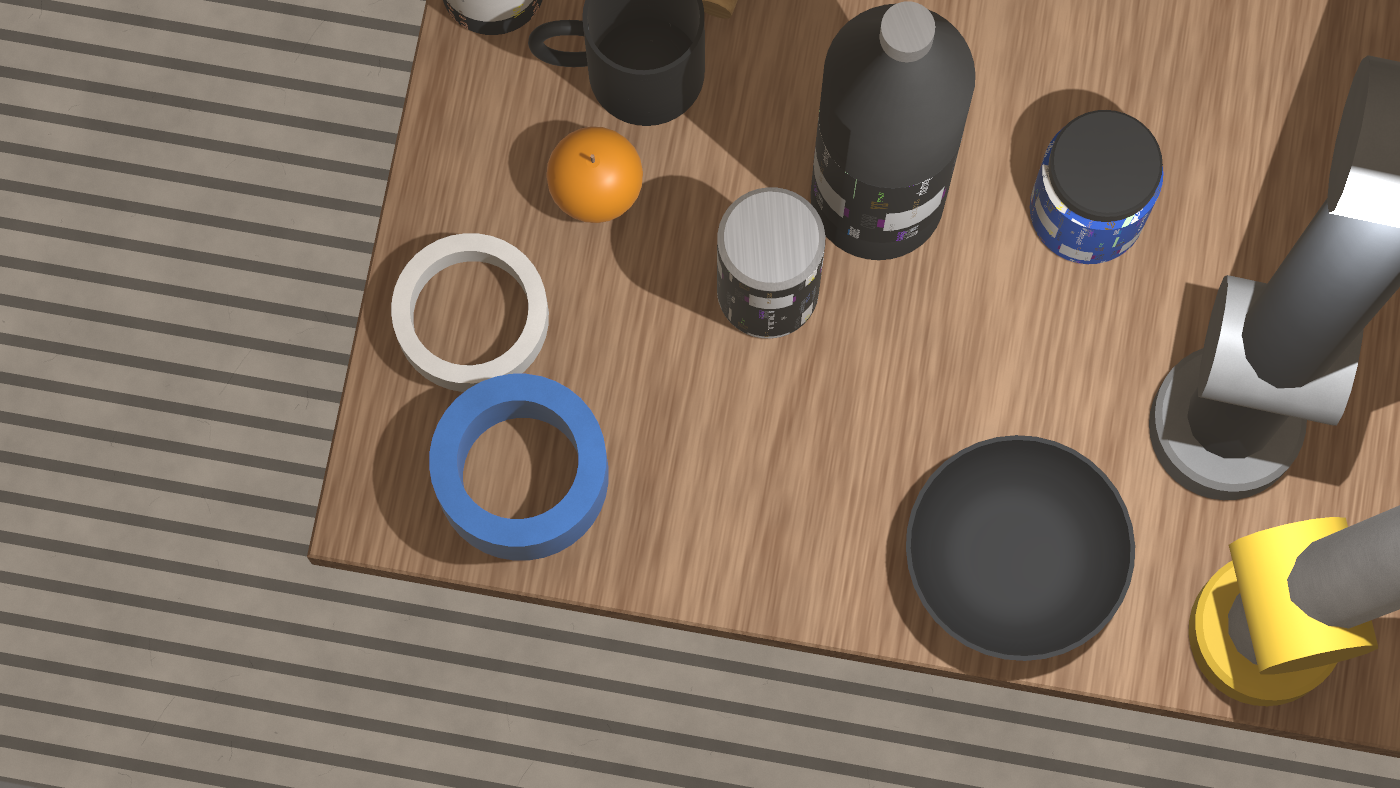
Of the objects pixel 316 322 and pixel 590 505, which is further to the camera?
pixel 316 322

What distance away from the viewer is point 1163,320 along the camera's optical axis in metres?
1.95

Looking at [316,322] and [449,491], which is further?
[316,322]

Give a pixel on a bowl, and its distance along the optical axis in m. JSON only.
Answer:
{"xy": [1020, 548], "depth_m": 1.909}

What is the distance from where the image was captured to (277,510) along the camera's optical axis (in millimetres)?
2564

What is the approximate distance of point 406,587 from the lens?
254.8 centimetres

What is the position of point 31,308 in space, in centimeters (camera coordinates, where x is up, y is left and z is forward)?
(7.4, 57.8, 260.7)

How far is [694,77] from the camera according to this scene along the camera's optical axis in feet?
6.36

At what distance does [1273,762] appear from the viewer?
8.239 ft

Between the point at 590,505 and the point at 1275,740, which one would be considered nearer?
the point at 590,505

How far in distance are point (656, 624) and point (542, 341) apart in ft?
0.64

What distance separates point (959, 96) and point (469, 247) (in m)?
0.37

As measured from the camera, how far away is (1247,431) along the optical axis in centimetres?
181.7

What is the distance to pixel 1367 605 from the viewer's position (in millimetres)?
1692

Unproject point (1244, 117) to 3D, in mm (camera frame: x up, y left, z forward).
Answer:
(182, -358, 1981)

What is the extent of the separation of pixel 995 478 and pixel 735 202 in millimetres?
248

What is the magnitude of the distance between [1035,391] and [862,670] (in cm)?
64.2

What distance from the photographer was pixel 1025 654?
6.118 ft
